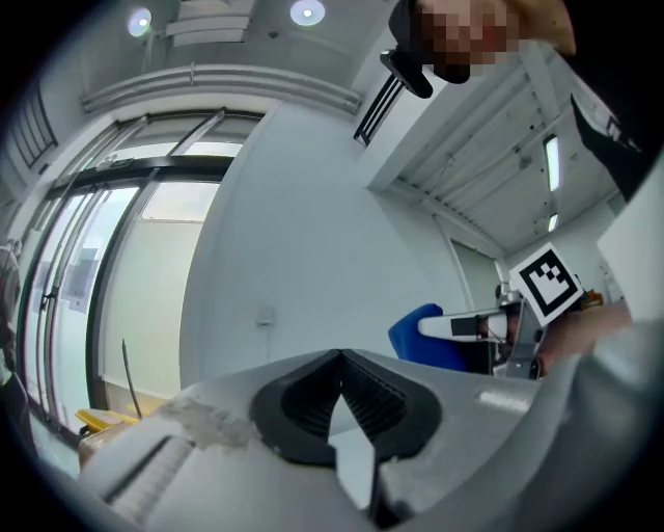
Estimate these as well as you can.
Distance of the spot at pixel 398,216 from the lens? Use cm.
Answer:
139.0
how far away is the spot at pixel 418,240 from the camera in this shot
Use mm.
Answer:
1371
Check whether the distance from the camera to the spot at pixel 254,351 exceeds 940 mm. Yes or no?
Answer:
No.
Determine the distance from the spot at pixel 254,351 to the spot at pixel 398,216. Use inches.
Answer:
59.2
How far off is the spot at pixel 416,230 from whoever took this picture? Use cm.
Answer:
143.1
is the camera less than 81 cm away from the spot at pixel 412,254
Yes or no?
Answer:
No.
